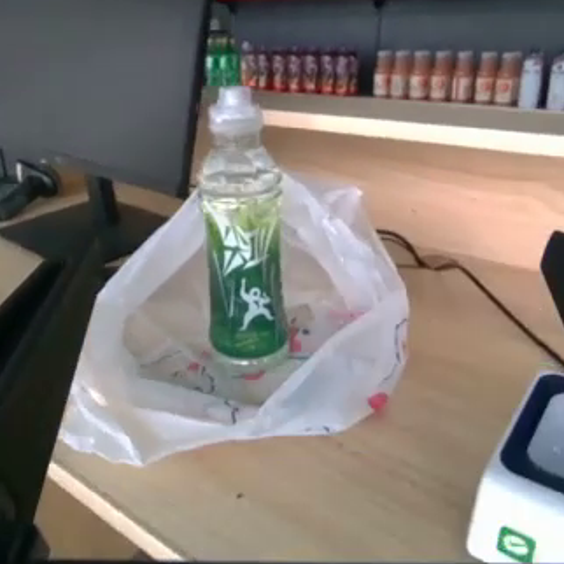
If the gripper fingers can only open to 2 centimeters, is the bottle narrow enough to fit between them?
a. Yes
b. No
b.
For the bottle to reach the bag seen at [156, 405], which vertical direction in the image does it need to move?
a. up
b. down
b.
